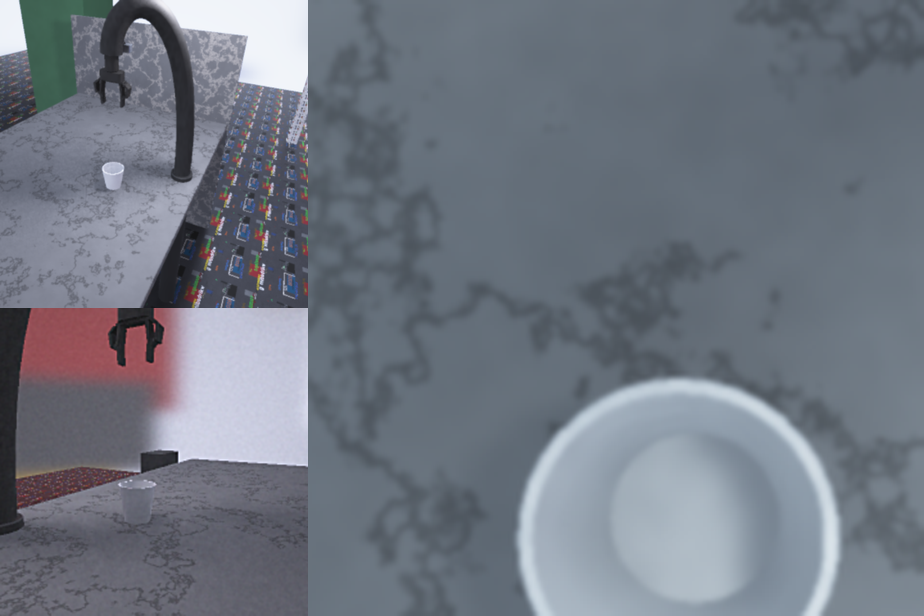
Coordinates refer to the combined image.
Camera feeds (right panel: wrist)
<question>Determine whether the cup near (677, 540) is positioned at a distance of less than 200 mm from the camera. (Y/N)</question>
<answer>N.</answer>
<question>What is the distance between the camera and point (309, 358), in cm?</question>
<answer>~51.0 cm.</answer>
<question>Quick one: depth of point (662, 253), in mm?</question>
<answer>~501 mm.</answer>
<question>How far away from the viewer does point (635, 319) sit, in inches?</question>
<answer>~19.7 in.</answer>
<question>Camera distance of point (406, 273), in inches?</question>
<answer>~20.0 in.</answer>
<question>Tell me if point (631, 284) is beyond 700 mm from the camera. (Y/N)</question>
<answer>N.</answer>
